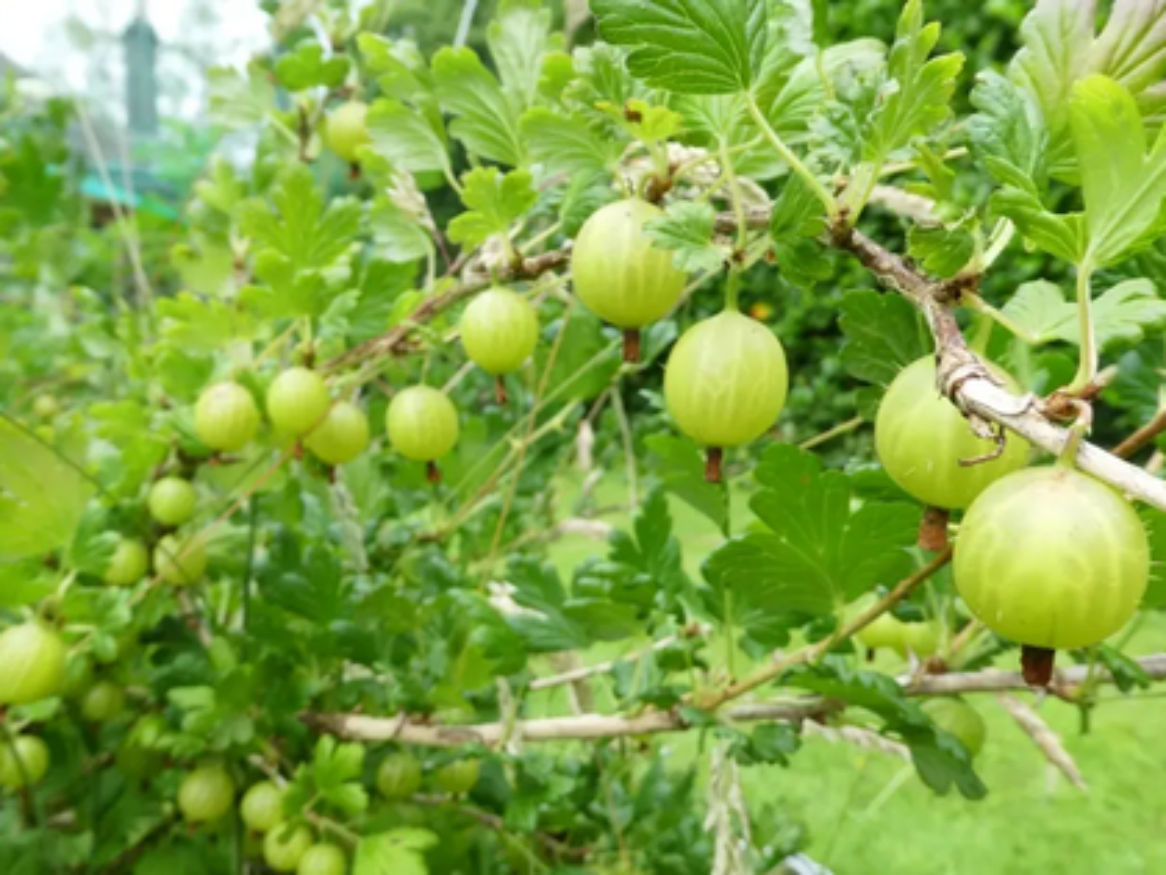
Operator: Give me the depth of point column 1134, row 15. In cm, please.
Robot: 15.2 cm
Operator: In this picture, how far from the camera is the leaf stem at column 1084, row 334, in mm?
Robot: 127 mm
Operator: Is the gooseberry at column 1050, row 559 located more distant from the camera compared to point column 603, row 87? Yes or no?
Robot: no
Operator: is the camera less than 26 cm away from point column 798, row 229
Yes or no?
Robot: yes
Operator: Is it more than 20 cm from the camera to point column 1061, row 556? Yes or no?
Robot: no
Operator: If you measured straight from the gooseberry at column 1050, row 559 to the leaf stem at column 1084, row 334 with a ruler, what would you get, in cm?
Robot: 2.5 cm
